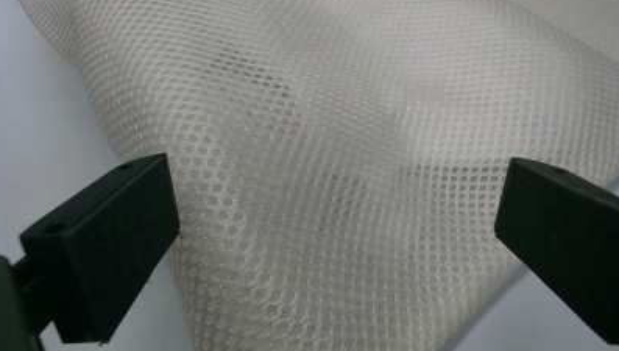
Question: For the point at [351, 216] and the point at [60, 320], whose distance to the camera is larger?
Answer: point at [351, 216]

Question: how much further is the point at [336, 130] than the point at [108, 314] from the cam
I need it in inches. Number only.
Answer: 3.3

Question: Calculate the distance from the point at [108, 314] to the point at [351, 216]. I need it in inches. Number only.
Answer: 3.6

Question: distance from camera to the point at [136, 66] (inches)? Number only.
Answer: 5.4

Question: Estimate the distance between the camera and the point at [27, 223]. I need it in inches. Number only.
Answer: 6.7

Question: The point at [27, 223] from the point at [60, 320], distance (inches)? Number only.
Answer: 5.7

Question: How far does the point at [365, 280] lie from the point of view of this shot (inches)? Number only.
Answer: 5.0

